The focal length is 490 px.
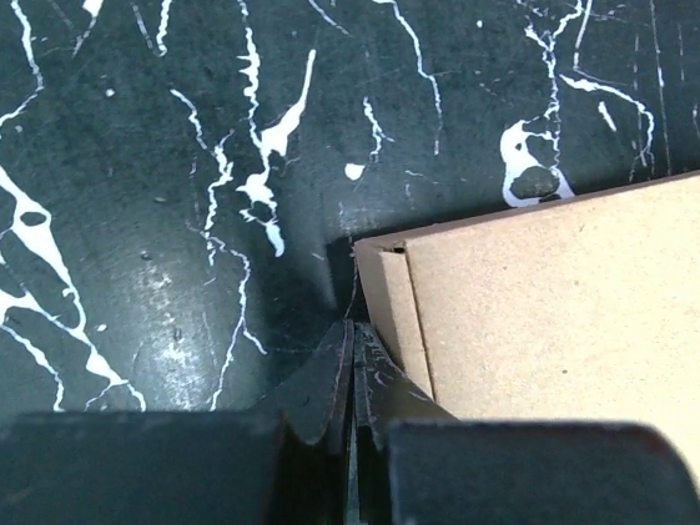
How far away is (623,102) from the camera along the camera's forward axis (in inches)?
6.57

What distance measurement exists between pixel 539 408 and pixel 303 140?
102 mm

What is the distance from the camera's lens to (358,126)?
0.155m

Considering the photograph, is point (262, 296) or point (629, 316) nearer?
point (629, 316)

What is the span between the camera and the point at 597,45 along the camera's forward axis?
16.4 centimetres

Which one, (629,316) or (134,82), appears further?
(134,82)

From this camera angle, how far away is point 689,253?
0.115 m

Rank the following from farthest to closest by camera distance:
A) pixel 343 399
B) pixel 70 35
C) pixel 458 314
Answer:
pixel 70 35
pixel 458 314
pixel 343 399

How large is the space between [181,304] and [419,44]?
112 millimetres

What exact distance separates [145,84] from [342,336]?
0.313 ft

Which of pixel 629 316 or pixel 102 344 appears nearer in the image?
pixel 629 316

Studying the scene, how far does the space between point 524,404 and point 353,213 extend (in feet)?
0.255

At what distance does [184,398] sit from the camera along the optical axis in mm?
153

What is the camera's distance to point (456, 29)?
15.8 cm

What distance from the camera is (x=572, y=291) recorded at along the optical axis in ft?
0.362

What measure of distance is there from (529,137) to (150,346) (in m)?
0.141

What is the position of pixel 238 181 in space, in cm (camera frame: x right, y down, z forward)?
(-3.4, -2.5, 15.2)

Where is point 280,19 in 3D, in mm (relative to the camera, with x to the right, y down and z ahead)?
(-21, -75, 150)

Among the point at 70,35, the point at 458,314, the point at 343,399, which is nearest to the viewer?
the point at 343,399

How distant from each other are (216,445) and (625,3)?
7.72 inches

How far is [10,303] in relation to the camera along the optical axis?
0.476 ft

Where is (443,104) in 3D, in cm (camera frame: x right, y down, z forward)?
(3.0, -5.2, 15.9)

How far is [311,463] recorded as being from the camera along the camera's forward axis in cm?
4.7
